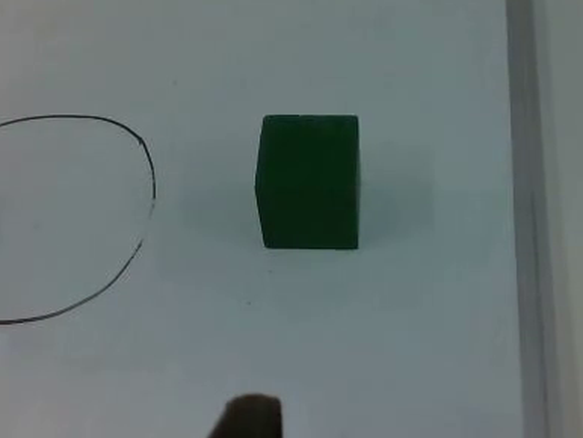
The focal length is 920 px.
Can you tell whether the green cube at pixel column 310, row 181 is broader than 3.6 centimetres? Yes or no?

Yes.

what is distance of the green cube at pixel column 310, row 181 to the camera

Estimated at 42.8 centimetres.

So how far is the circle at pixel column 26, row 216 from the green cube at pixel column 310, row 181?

17.1 centimetres or so.

